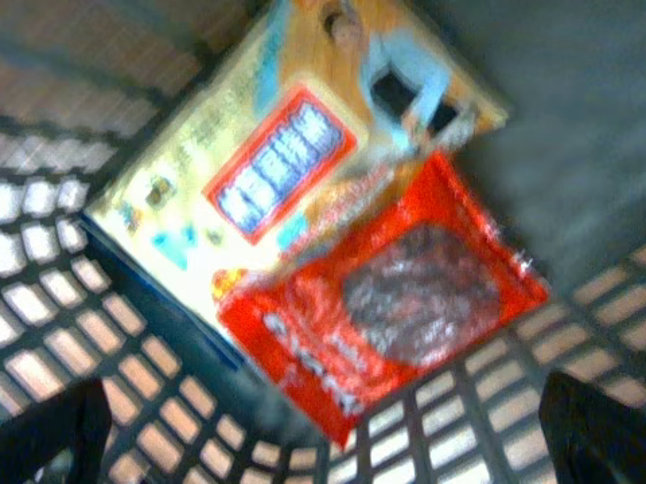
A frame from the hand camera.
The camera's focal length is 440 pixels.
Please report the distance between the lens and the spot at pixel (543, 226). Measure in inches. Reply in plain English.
Close to 10.1 inches.
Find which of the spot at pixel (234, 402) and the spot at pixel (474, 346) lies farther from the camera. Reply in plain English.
the spot at pixel (234, 402)
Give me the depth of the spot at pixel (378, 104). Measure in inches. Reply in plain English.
9.0 inches, roughly.
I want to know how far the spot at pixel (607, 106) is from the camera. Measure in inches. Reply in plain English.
About 9.4 inches from the camera.
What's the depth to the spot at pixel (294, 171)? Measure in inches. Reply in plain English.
Roughly 9.4 inches.
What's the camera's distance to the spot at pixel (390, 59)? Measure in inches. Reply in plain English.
I'd estimate 8.9 inches.
